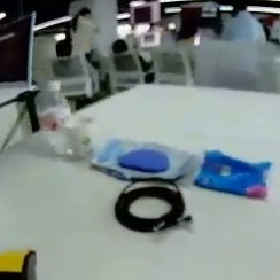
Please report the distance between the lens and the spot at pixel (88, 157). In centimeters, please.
55.5 cm
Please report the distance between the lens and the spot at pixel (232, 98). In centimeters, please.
95.4 cm
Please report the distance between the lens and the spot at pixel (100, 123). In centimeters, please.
78.1 cm
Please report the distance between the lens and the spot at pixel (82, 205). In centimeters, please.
39.5 cm
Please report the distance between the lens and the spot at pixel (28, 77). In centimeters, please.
68.7 cm
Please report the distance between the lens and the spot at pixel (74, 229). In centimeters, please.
34.1 cm
